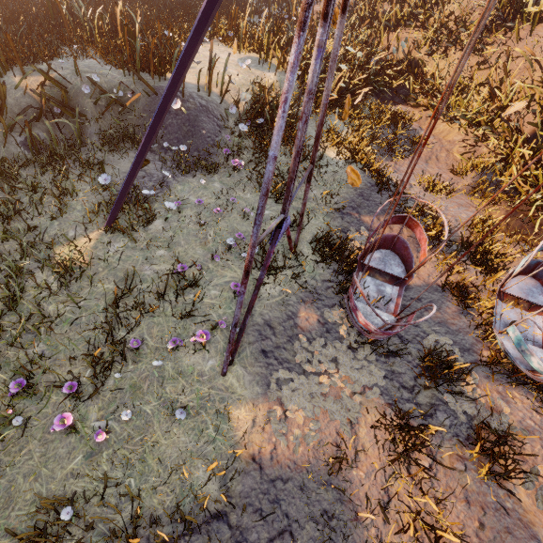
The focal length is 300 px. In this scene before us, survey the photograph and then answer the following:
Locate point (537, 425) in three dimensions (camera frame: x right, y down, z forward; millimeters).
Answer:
(4092, 2359, 4675)

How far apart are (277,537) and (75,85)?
10327mm

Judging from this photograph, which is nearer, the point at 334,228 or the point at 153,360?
the point at 153,360

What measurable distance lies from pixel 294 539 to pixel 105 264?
4841mm

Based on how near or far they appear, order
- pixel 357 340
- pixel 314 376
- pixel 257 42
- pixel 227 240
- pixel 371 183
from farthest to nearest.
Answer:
pixel 257 42 → pixel 371 183 → pixel 227 240 → pixel 357 340 → pixel 314 376

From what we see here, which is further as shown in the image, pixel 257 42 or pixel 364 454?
pixel 257 42

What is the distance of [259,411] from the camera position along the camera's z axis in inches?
157

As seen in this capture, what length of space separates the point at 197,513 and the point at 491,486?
12.5 feet

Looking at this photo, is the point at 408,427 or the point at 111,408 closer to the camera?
the point at 111,408

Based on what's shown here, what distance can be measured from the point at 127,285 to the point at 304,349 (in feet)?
10.4

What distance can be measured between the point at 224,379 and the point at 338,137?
293 inches

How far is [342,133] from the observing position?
9.66 metres

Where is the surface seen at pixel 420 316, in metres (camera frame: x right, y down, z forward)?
(2.86, 0.85, 5.81)

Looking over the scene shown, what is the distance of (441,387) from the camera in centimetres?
488

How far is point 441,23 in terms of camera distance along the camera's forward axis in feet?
38.3

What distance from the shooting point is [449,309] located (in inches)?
236

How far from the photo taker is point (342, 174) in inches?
311

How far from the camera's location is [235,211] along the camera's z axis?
6779mm

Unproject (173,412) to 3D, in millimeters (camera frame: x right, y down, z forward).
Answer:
(-1271, 1827, 3874)

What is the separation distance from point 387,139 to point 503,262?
17.2 feet

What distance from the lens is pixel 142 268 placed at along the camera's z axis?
5.35 meters

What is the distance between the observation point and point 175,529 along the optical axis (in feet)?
10.3

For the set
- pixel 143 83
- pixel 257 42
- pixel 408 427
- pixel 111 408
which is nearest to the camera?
pixel 111 408
